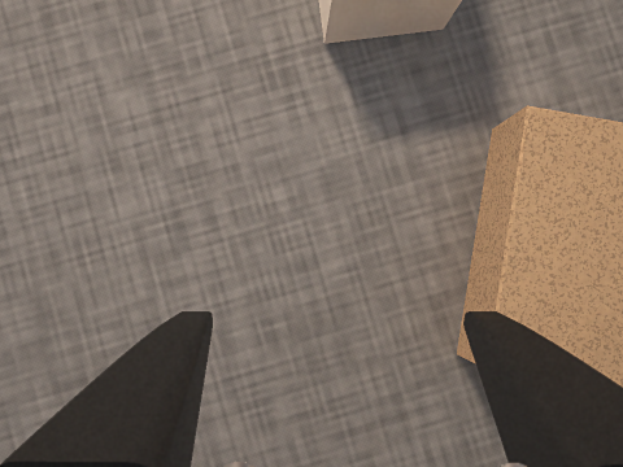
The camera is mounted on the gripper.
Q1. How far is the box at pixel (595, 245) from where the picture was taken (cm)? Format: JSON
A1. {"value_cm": 16}

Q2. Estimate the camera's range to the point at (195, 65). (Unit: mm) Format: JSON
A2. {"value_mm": 191}

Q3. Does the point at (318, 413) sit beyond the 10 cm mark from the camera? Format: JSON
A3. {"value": true}

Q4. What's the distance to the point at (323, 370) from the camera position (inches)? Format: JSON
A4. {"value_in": 7}

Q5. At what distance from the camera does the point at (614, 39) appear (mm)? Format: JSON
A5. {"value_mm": 199}

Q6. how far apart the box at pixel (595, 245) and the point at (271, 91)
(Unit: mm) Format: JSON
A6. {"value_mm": 117}

